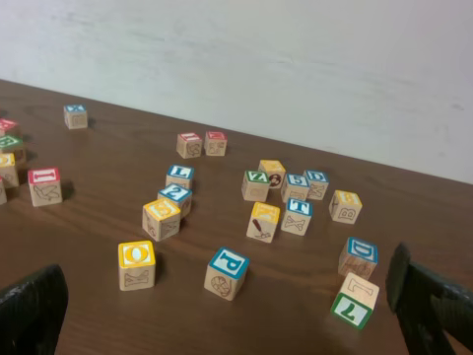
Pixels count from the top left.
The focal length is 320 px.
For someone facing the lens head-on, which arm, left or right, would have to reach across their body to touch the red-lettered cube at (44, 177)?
left

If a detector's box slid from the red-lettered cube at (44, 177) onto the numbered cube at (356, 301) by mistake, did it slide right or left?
right

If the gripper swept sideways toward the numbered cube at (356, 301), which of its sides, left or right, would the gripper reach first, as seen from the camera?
left

